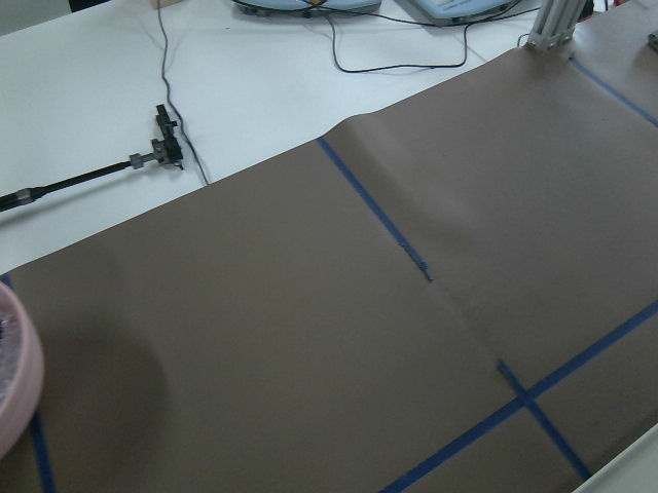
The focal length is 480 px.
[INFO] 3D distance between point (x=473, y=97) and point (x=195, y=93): 40.2 cm
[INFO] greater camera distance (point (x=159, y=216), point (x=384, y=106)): point (x=384, y=106)
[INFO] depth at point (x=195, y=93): 70.4 cm
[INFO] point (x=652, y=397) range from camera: 44.8 cm
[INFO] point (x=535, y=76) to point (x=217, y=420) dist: 63.1 cm
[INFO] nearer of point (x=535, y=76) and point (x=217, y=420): point (x=217, y=420)
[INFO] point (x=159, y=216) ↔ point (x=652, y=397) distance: 55.1 cm
